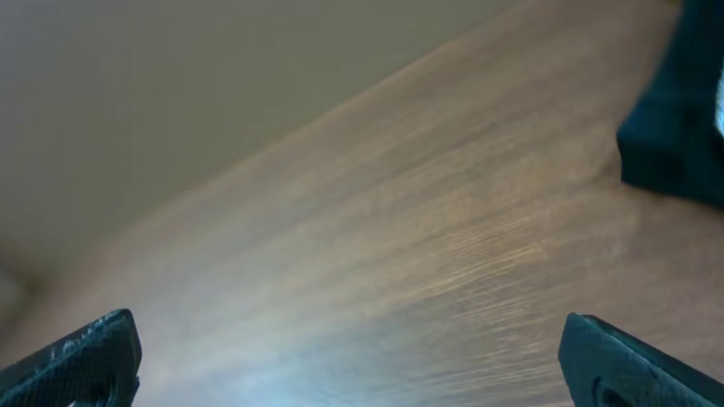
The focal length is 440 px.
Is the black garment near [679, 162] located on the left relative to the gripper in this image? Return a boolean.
false

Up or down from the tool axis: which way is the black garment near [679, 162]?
down

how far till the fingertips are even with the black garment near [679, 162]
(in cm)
approximately 15.3 centimeters

